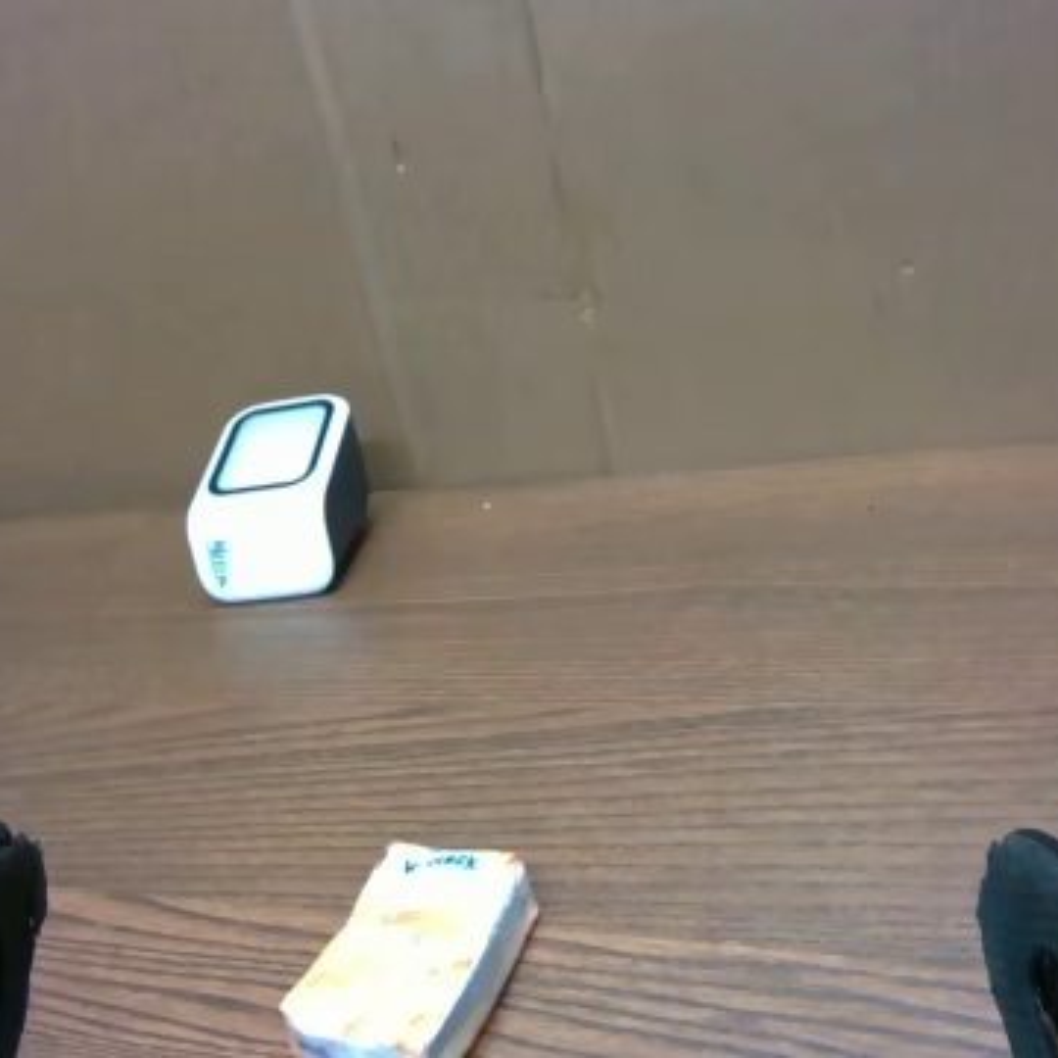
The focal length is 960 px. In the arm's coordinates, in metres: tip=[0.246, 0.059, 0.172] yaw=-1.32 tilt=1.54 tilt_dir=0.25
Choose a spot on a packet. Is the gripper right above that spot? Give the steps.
Packet: at (412, 947)
Where the gripper would land: below the image
Gap right in the image: about -0.068 m
Gap up in the image: about 0.134 m
Image right, in the arm's axes = (cos(yaw), sin(yaw)) = (cos(-1.32), sin(-1.32)) = (0.248, -0.969)
Image up, in the arm's axes = (-sin(yaw), cos(yaw)) = (0.969, 0.248)
Move = gap right * image right + gap up * image up = -0.068 * (0.248, -0.969) + 0.134 * (0.969, 0.248) = (0.113, 0.099) m
New position = tip + move = (0.246, 0.059) + (0.113, 0.099) = (0.359, 0.158) m
Distance to move = sqrt(0.113^2 + 0.099^2) = 0.150 m
Lined up (within 0.02 m)? 0.150 >= 0.02, so no
